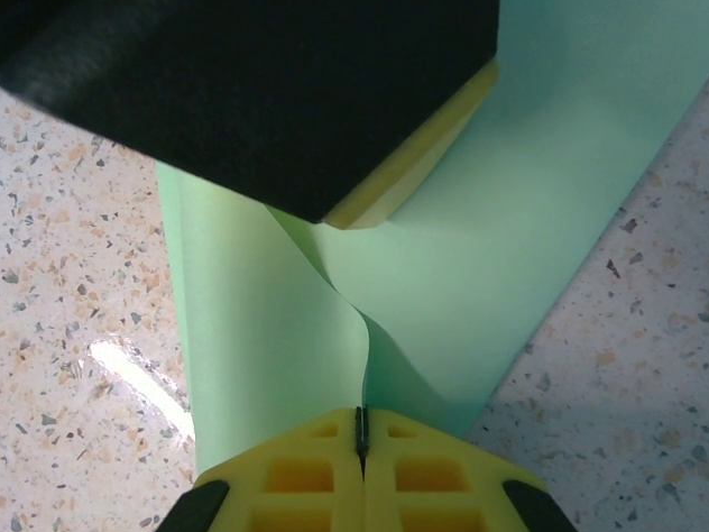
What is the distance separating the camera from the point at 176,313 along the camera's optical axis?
0.106 metres

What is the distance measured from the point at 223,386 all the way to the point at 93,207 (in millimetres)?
57

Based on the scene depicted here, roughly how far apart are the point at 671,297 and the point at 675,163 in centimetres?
2.9

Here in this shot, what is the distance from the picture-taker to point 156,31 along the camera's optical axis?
0.038m

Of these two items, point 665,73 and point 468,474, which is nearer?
point 468,474

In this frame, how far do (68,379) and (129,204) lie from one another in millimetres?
46

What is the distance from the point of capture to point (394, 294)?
0.099m

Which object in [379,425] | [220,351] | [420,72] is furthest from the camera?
[220,351]

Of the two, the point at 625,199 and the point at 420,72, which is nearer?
the point at 420,72

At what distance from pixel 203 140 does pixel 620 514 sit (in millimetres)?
105

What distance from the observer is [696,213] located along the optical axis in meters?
0.093

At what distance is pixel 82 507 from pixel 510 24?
153mm

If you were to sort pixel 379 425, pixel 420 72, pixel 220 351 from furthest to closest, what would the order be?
1. pixel 220 351
2. pixel 379 425
3. pixel 420 72

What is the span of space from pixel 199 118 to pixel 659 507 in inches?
4.34

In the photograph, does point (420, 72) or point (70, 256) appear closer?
point (420, 72)

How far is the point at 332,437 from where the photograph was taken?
7.7 centimetres

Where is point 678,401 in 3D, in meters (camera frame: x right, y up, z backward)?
(0.067, -0.028, -0.089)

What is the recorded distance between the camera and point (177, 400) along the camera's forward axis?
0.104 m

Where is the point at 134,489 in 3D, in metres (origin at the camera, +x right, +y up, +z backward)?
(-0.052, -0.053, -0.103)

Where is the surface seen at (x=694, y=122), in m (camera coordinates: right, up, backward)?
(0.074, 0.031, -0.095)

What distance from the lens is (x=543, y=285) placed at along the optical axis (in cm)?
9.5

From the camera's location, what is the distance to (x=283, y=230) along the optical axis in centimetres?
10.3

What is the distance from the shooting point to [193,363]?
0.102 meters
